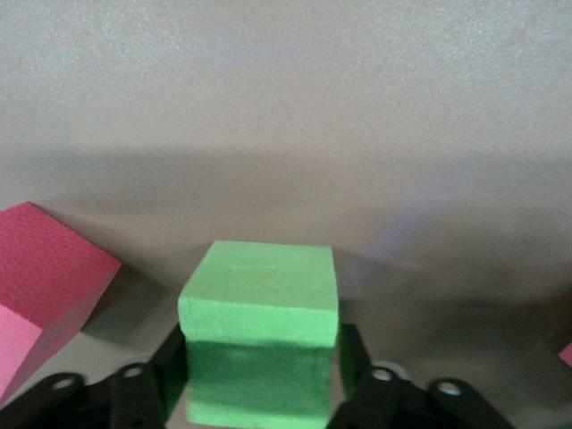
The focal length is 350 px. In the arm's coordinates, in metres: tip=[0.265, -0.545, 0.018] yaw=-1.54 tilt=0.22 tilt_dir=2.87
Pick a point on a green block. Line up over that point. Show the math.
Green block: at (259, 332)
Going straight down, the gripper lands at: (267, 349)
Error right in the image: about 0.002 m
Error up in the image: about 0.029 m
Image right, in the arm's axes = (cos(yaw), sin(yaw)) = (cos(-1.54), sin(-1.54)) = (0.031, -1.000)
Image up, in the arm's axes = (-sin(yaw), cos(yaw)) = (1.000, 0.031)
Move = error right * image right + error up * image up = 0.002 * (0.031, -1.000) + 0.029 * (1.000, 0.031) = (0.029, -0.001) m
Goal = tip + move = (0.265, -0.545) + (0.029, -0.001) = (0.294, -0.546) m
Distance to move = sqrt(0.029^2 + (-0.001)^2) = 0.029 m
Lined up before moving (within 0.02 m)? 0.029 >= 0.02, so no
